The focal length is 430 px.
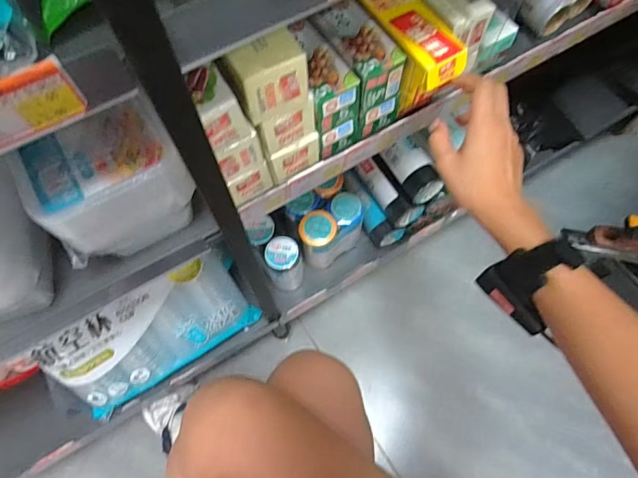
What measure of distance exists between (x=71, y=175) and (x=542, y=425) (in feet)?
2.631

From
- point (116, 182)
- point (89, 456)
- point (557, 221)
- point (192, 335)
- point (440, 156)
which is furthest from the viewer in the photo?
point (557, 221)

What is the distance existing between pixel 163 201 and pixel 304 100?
147 mm

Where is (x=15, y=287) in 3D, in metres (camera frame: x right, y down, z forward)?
(-0.239, 0.038, 0.343)

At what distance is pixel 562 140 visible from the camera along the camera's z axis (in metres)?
0.766

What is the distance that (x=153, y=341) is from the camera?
615 mm

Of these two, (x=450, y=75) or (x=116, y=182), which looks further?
(x=450, y=75)

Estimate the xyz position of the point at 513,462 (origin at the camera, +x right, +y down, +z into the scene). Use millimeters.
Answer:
(337, 388, 755)

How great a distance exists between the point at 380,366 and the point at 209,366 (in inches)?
12.57

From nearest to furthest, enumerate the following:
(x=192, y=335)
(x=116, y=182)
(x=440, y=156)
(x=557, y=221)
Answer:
(x=116, y=182) → (x=440, y=156) → (x=192, y=335) → (x=557, y=221)

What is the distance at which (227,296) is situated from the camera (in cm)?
63.9

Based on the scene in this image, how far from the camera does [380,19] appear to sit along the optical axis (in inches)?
16.35

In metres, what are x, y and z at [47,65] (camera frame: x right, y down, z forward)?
(-0.134, -0.086, 0.214)

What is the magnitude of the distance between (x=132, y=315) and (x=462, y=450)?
1.988 feet

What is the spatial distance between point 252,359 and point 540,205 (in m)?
0.658

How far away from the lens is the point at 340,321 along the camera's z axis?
845 millimetres

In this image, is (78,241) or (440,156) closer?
(78,241)

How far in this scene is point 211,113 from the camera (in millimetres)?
324

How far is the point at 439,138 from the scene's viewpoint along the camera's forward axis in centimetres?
39.7

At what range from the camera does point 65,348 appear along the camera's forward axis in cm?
55.1

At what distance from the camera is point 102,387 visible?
596 mm

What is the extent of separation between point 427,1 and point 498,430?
70.2cm
